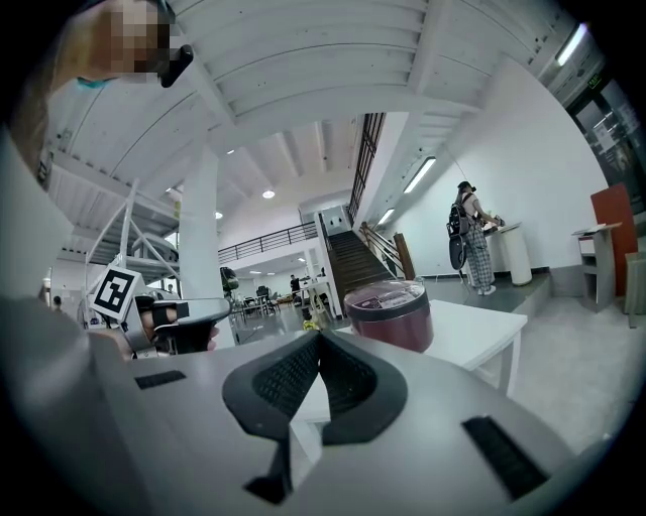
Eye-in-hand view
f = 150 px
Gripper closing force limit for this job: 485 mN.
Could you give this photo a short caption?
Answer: Gripper's-eye view of a bright, open hall
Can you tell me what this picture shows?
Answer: A fisheye view from a gripper shows its dark jaws near a white table in a large white hall, with a staircase behind and a person wearing a backpack standing off to the right.
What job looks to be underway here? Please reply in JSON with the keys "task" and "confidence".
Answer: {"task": "reaching toward or handling a round dark red container on a white table with a gripper", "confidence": "medium"}
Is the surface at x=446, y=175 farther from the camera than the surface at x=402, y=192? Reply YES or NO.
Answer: NO
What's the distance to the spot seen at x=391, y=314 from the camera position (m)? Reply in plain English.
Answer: From the viewpoint of this photo, the spot seen at x=391, y=314 is 0.34 metres away.
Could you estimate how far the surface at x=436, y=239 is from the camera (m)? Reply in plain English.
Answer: The surface at x=436, y=239 is at a depth of 3.24 metres.
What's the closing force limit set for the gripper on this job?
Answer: The gripper's closing force limit is 485 mN.
